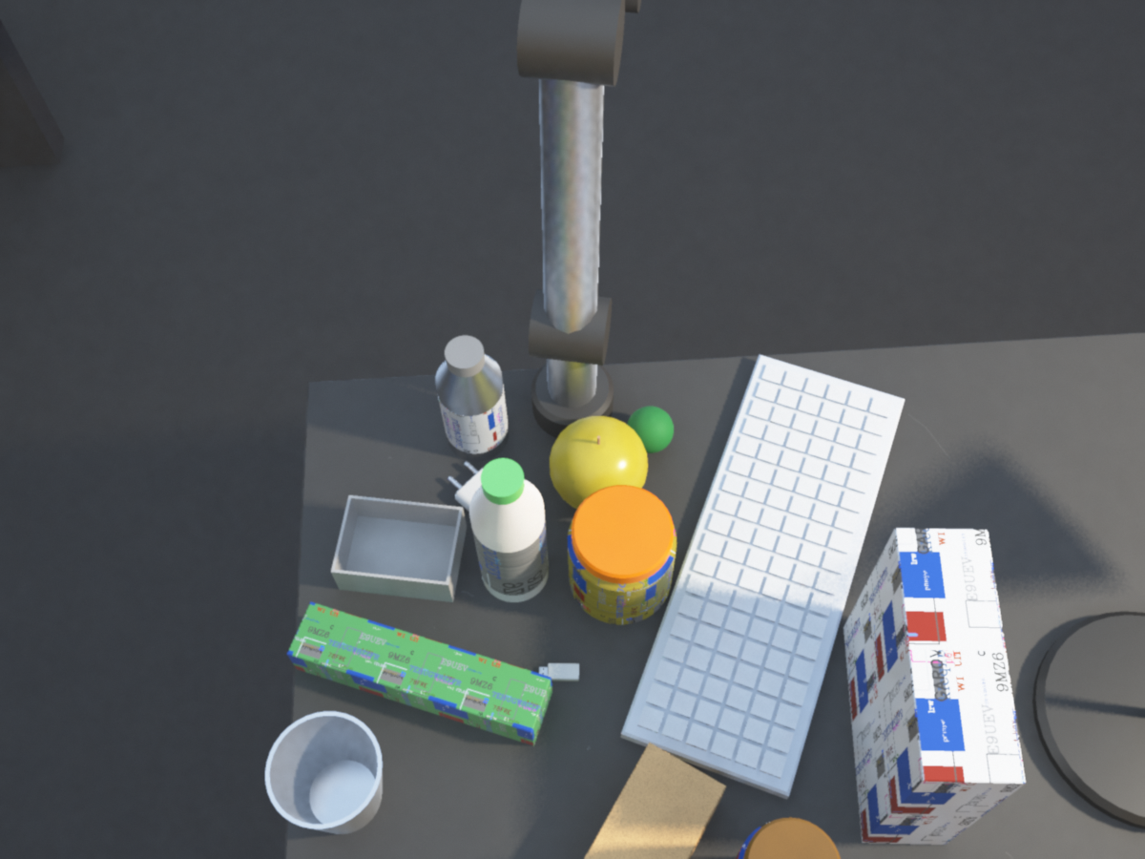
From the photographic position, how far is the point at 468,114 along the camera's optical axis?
223.0 cm

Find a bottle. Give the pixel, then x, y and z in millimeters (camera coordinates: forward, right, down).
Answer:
(510, 533), at (885, -45, 74)

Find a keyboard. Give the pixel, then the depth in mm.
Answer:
(766, 577), 985 mm

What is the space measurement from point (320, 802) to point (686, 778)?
0.889 feet

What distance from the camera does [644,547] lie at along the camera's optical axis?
91.0cm

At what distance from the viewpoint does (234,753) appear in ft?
5.51

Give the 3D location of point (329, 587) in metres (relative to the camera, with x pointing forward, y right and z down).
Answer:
(1.001, -0.196, 0.127)

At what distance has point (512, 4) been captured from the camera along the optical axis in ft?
7.75

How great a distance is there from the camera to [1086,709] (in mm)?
927

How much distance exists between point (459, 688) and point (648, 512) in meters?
0.19

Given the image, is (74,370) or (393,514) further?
(74,370)

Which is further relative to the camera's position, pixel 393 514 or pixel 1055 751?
pixel 393 514

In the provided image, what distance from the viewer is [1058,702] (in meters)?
0.93

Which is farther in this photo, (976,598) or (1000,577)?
(1000,577)

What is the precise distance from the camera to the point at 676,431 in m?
1.07

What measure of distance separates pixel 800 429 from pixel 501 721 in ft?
1.16

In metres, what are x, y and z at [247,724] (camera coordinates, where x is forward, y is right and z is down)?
(1.697, -0.445, 0.404)

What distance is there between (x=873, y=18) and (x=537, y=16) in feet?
5.88

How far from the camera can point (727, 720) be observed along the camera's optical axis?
0.93 m
